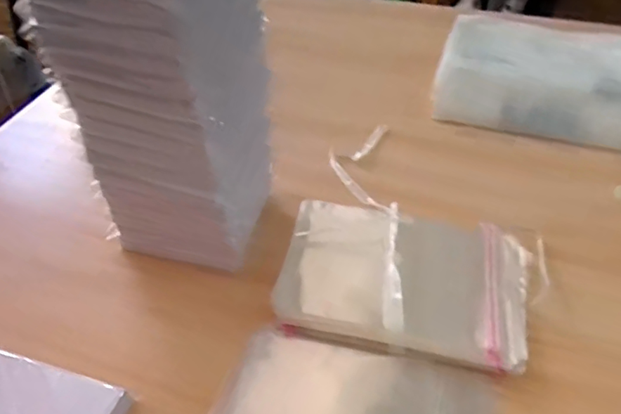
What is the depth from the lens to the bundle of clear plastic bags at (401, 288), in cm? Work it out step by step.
Opposite edges: (282, 263), (527, 313)
Actual span across the line of sight ≈ 28.1 cm
Span in the image = √((527 - 282)² + (313 - 263)²) = 250 px
Focal length ≈ 530 px
Depth = focal length · actual span / span in the image = 530 · 28.1 / 250 = 59.6 cm
